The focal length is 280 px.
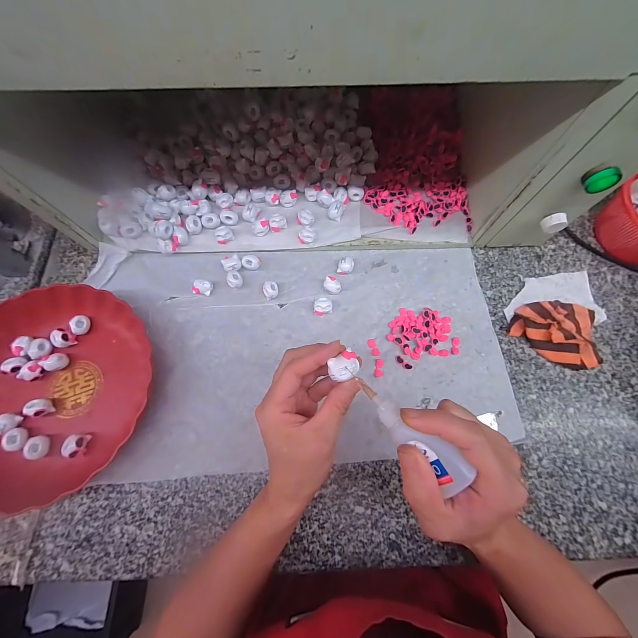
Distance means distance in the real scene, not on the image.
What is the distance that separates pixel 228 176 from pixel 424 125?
1.058 feet

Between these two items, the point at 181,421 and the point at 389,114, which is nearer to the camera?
the point at 181,421

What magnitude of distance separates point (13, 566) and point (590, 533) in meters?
0.64

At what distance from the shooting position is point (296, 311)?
0.39m

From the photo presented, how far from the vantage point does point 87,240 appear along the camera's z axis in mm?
386

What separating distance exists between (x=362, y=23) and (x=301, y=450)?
0.936 ft

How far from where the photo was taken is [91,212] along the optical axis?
391mm

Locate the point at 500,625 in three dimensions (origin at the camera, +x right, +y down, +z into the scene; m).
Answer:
(0.222, 0.374, 0.339)

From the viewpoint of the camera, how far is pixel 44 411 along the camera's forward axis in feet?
1.11

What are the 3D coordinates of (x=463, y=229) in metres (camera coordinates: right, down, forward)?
(0.216, -0.133, 0.413)

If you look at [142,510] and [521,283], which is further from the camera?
[521,283]

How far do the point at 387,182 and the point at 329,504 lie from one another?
0.45 m

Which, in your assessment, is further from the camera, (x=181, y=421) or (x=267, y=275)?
(x=267, y=275)

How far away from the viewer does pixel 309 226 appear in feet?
1.34

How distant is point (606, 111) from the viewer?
23.3cm

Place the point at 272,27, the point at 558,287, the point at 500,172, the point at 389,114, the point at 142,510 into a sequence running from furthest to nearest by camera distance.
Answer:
the point at 389,114 → the point at 558,287 → the point at 500,172 → the point at 142,510 → the point at 272,27

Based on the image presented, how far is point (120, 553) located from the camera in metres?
0.31

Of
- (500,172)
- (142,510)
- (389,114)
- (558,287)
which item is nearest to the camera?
(142,510)

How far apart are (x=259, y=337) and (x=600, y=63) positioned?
15.42 inches

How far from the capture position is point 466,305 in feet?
1.30

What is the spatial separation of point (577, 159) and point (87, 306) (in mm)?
595

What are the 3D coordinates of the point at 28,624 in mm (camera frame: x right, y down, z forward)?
(-903, 950, 864)

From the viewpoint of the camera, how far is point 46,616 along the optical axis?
0.87 metres
